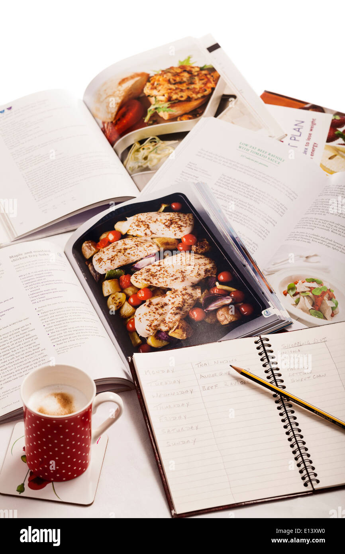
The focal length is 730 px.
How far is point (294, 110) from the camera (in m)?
1.027
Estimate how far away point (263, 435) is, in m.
0.665
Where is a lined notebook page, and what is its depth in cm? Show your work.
Location: (215, 426)
Edge pixels: (173, 351), (256, 499)
Span in pixels = sqrt((256 - 173)^2 + (499 - 351)^2) = 170 px
Actual span: about 15.6 cm
Distance from the camera = focal length * actual span / span in pixels = 730 * 15.6 / 170 = 67.0 cm
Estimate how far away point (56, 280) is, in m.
0.765
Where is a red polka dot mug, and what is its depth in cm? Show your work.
Location: (67, 429)
Edge pixels: (55, 480), (70, 366)
Span in pixels = sqrt((70 - 55)^2 + (480 - 366)^2) = 115 px
Actual span: about 9.9 cm
Distance from the camera = focal length * actual span / span in pixels = 730 * 9.9 / 115 = 62.8 cm
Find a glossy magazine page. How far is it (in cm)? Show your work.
Location: (170, 274)
Edge pixels: (72, 236), (289, 321)
Span in pixels = sqrt((289 - 72)^2 + (321 - 236)^2) = 233 px
Actual span: about 25.0 cm
Distance from the camera = focal length * actual span / span in pixels = 730 * 25.0 / 233 = 78.3 cm
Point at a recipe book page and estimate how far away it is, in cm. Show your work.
Location: (246, 180)
Edge pixels: (181, 144), (303, 214)
Span in pixels = sqrt((303 - 181)^2 + (214 - 144)^2) = 141 px
Actual span: about 17.2 cm
Distance from the camera = focal length * actual span / span in pixels = 730 * 17.2 / 141 = 89.0 cm
